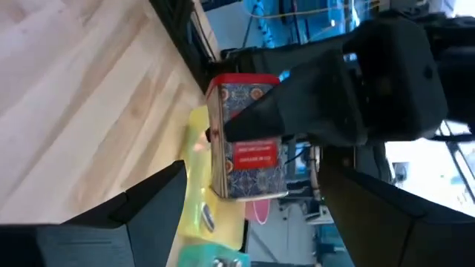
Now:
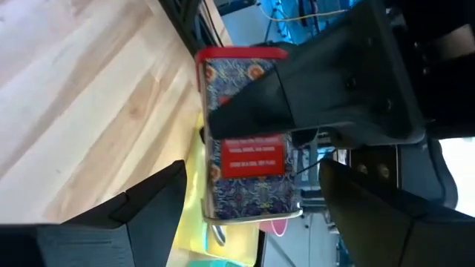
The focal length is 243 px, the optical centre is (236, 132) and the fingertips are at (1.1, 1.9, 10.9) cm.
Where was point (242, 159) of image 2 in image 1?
[247, 156]
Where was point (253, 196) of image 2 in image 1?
[255, 181]
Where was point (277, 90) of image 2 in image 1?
[273, 108]
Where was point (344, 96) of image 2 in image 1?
[317, 113]
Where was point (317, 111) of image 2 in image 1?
[300, 123]
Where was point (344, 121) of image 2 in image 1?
[317, 129]
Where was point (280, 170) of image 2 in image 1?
[274, 164]
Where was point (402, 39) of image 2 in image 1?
[355, 79]
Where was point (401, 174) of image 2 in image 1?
[357, 164]
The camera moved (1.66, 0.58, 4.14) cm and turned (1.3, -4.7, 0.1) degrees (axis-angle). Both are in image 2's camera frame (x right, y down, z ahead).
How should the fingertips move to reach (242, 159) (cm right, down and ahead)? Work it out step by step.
In image 1: (247, 156)
Lens distortion: small
With the camera's turn undone = (247, 156) rotated by (-1.3, 4.7, -0.1) degrees = (267, 162)
Shift in x = 267 - 242 = 25 px
Pixels from centre = 267 - 236 = 31 px
Depth = (focal length × move right - pixels from centre × move ahead) / shift = (243 × 1.66 - 31 × 4.14) / 25 = (403.38 - 128.34) / 25 = 275.04 / 25 = 11.0 cm
Right of the camera = (x - centre x) × depth / focal length = (242 - 236) × 11.0 / 243 = 0.3 cm
Down from the camera = (y - centre y) × depth / focal length = (159 - 132) × 11.0 / 243 = 1.2 cm
Offset = (right, down, depth) - fingertips = (0.3, 1.2, 11.0) - (1.1, 1.9, 10.9) = (-0.8, -0.7, 0.1) cm
Would the fingertips close on that exact spot? yes
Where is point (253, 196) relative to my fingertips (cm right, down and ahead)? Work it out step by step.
In image 1: (255, 181)
Lens distortion: small
With the camera's turn undone = (255, 181) rotated by (-1.3, 4.7, -0.1) degrees = (275, 187)
Shift in x = 275 - 253 = 22 px
Pixels from centre = 275 - 236 = 39 px
Depth = (focal length × move right - pixels from centre × move ahead) / shift = (243 × 1.66 - 39 × 4.14) / 22 = (403.38 - 161.46) / 22 = 241.92 / 22 = 11.0 cm
Right of the camera = (x - centre x) × depth / focal length = (253 - 236) × 11.0 / 243 = 0.8 cm
Down from the camera = (y - centre y) × depth / focal length = (196 - 132) × 11.0 / 243 = 2.9 cm
Offset = (right, down, depth) - fingertips = (0.8, 2.9, 11.0) - (1.1, 1.9, 10.9) = (-0.3, 1.0, 0.1) cm
Would the fingertips close on that exact spot? maybe
